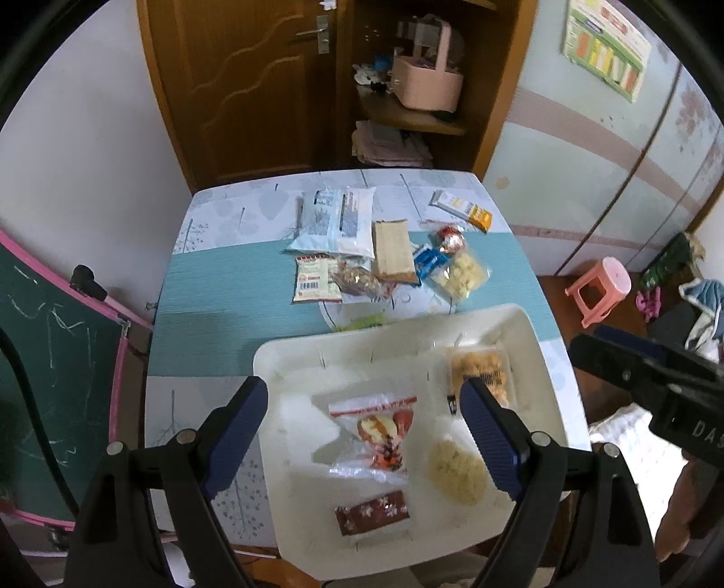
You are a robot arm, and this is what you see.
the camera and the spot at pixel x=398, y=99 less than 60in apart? Yes
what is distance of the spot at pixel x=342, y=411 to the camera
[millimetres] Approximately 267mm.
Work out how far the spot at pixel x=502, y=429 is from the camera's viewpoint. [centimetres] Approximately 7.6cm.
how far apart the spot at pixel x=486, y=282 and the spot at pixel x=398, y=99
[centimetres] Straight line: 72.1cm.
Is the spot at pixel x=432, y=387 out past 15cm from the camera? Yes
